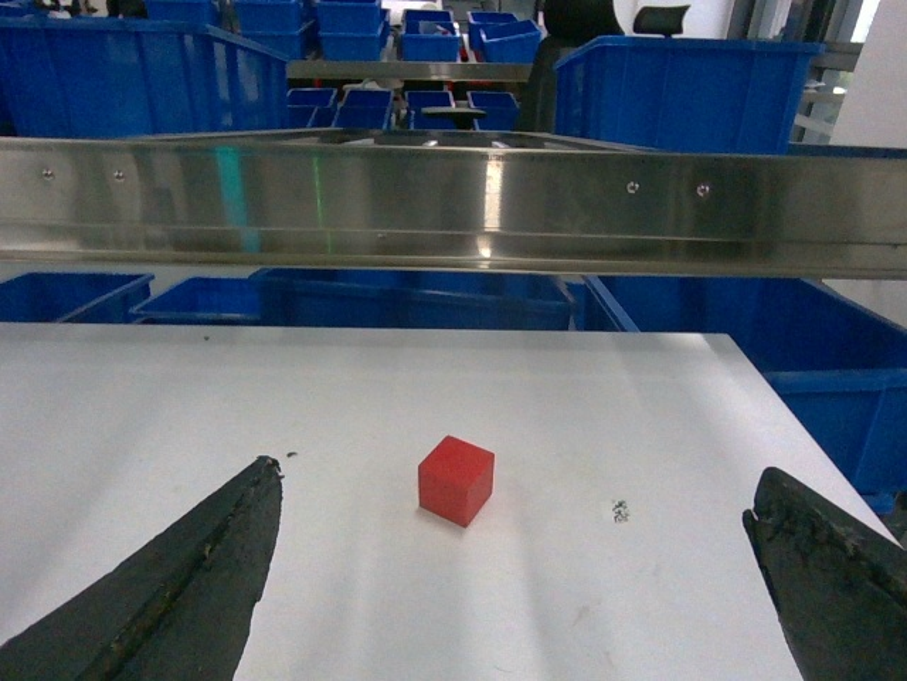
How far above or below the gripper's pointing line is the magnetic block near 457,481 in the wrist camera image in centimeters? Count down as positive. 16.0
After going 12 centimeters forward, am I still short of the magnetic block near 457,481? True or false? true
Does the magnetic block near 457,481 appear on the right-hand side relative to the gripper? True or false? false
